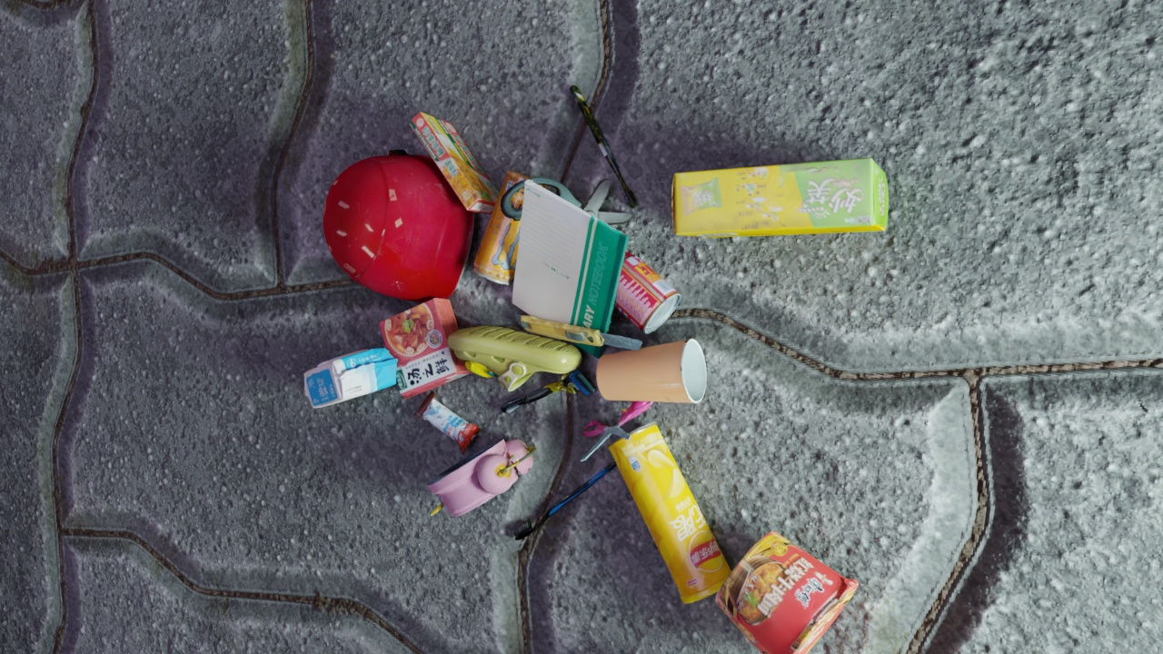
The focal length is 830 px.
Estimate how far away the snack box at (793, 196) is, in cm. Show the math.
Edges: (671, 205), (888, 194)
Physical size across the line of sight ≈ 24.0 cm
Size in pixels = √((888 - 671)² + (205 - 194)²) = 217 px
Distance = focal length × physical size / size in pixels = 830 × 24.0 / 217 = 91.8 cm
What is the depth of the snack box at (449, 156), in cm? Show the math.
Edges: (419, 112), (490, 213)
Physical size across the line of sight ≈ 16.9 cm
Size in pixels = √((490 - 419)² + (213 - 112)²) = 123 px
Distance = focal length × physical size / size in pixels = 830 × 16.9 / 123 = 114.0 cm
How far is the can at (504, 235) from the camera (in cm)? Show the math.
Edges: (525, 175), (490, 281)
Physical size across the line of sight ≈ 15.0 cm
Size in pixels = √((525 - 490)² + (281 - 175)²) = 112 px
Distance = focal length × physical size / size in pixels = 830 × 15.0 / 112 = 111.2 cm
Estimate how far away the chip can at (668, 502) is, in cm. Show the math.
Edges: (632, 431), (711, 594)
Physical size across the line of sight ≈ 22.3 cm
Size in pixels = √((711 - 632)² + (594 - 431)²) = 181 px
Distance = focal length × physical size / size in pixels = 830 × 22.3 / 181 = 102.3 cm
